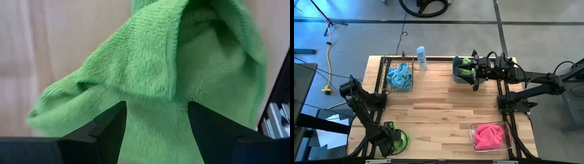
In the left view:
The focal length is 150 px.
Question: Left/right offset of the green towel located at (181, 78) with respect to the end effector in mm?
Answer: right 20 mm

Question: Tell me how much farther the gripper must advance to line up with the green towel located at (181, 78). (in mm)
Answer: 21 mm

Question: Seen from my wrist camera, is the green towel located at (181, 78) above or below my line, and how far in mm?
Answer: up 17 mm

